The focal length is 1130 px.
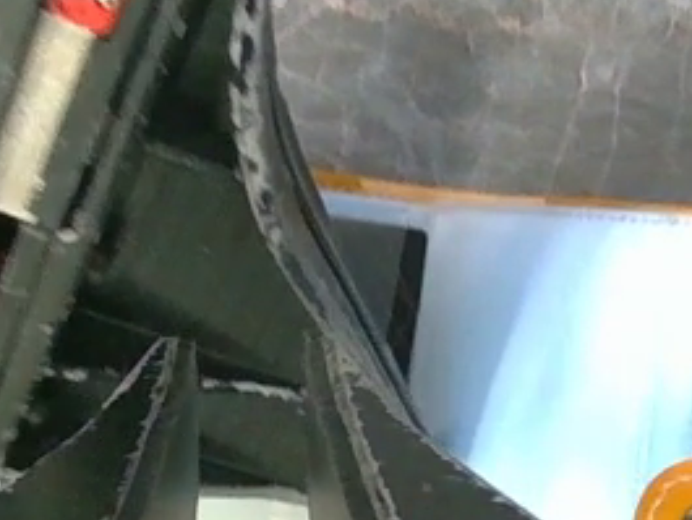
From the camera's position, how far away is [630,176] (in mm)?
220

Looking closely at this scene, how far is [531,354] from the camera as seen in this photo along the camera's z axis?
195mm

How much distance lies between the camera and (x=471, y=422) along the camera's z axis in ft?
0.660

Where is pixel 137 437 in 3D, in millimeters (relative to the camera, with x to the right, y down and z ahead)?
(-20, 16, 104)

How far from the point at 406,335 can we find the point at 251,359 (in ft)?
0.142

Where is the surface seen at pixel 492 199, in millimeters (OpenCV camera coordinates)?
(27, -11, 217)

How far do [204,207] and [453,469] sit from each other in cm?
7.7

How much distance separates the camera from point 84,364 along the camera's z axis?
0.169 meters

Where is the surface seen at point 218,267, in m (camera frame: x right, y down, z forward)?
(-0.020, 0.001, 0.173)

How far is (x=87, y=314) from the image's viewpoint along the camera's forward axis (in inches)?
6.85

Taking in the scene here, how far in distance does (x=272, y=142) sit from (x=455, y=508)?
77 mm

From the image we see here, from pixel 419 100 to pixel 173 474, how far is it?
0.154 meters

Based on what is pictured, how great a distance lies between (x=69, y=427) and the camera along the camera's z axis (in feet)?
0.578

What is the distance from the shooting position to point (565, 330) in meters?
0.191

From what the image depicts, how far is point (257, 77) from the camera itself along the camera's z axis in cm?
14.3

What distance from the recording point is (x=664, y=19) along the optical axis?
222mm
